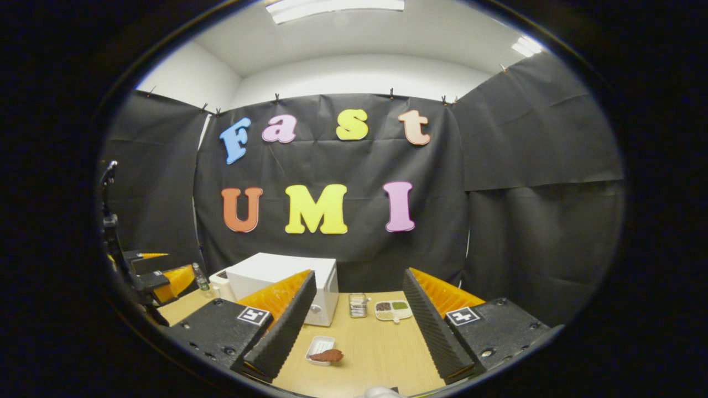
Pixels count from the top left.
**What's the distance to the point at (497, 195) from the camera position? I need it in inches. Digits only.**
26.4

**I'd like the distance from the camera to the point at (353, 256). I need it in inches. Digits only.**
36.8

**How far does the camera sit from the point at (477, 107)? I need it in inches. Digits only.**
28.5

